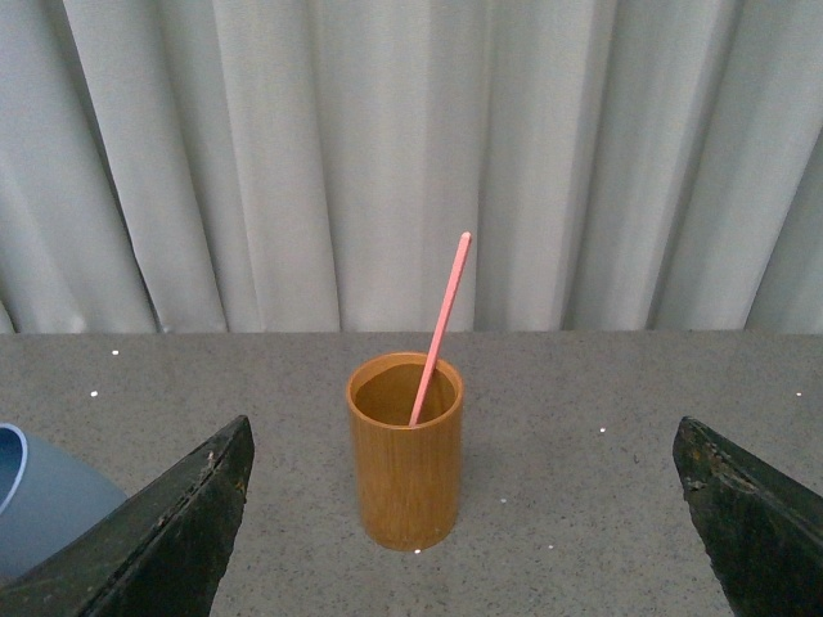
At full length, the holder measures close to 14.6cm.
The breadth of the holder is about 7.4cm.
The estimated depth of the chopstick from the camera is 36.8cm.
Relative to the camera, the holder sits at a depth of 34.3cm.
